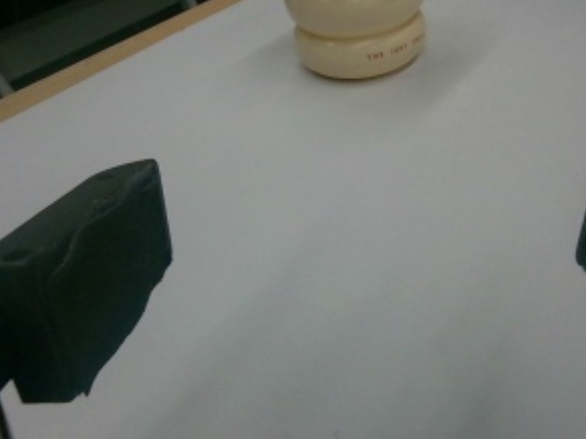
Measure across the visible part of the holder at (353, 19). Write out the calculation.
Physical span ~ 9.5 cm
Edges: (293, 18), (423, 18)
Apparent span = 423 - 293 = 130 px
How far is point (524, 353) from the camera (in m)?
0.164
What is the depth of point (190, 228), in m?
0.235
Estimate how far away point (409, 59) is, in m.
0.323
